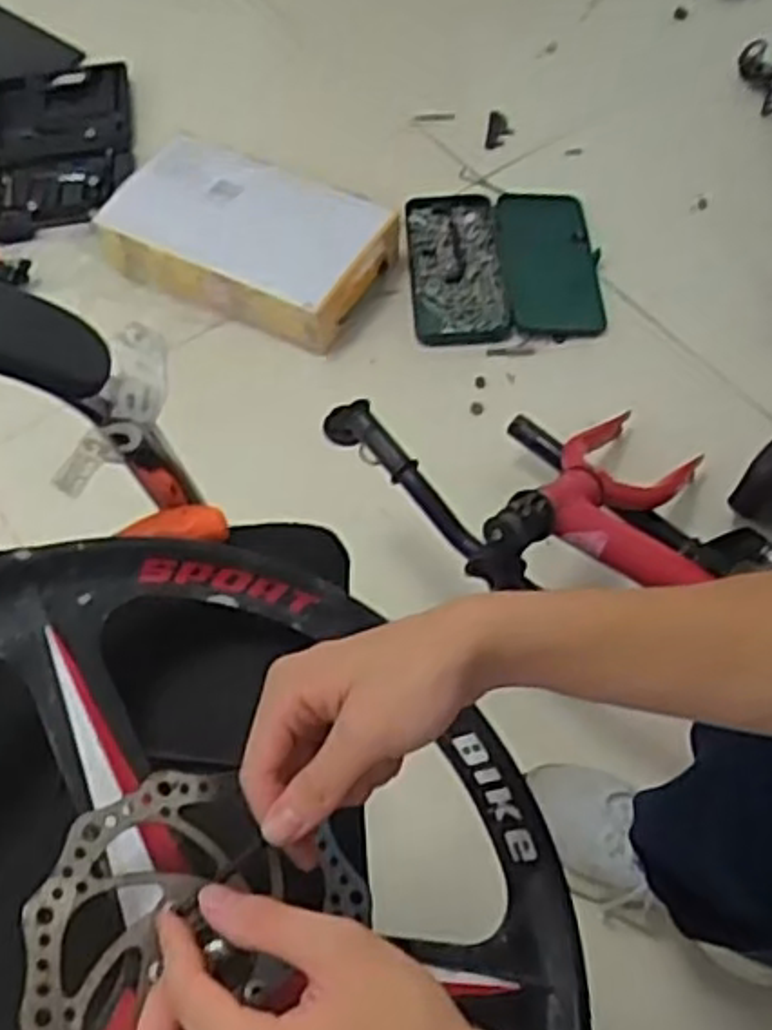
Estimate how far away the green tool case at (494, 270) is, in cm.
135.0
